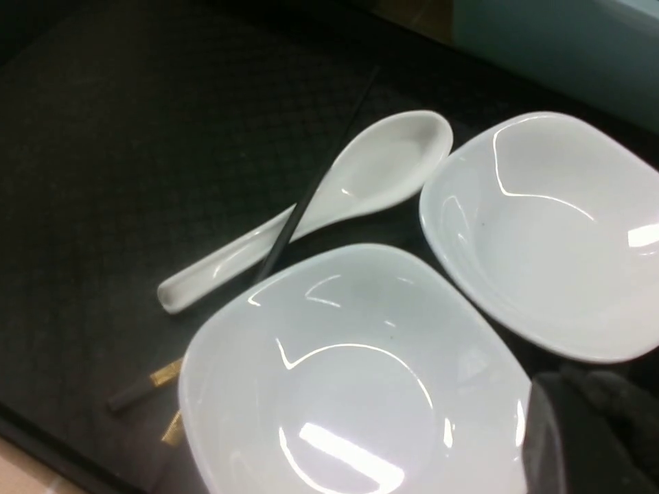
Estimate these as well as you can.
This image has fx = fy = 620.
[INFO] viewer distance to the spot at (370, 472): 25.0 cm
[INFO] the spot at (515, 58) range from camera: 36.7 cm
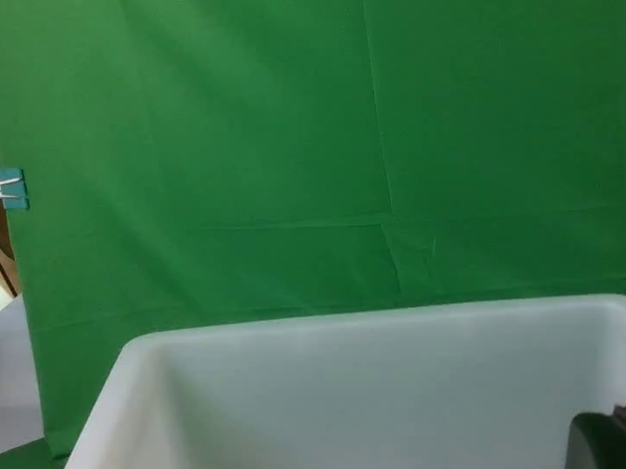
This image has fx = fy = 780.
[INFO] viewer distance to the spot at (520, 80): 62.3 cm
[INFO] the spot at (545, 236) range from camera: 64.8 cm
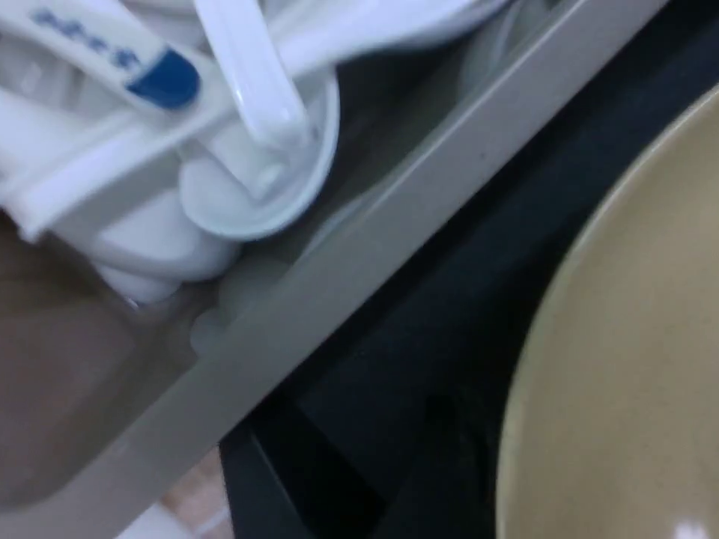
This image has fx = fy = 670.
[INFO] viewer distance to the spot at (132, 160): 16.2 cm
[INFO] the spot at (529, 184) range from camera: 20.6 cm
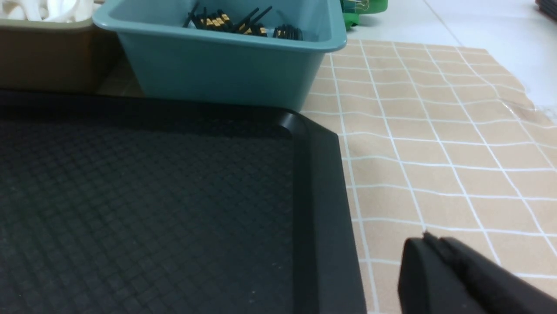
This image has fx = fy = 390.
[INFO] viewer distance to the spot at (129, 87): 44.4 cm
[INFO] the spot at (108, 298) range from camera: 24.7 cm
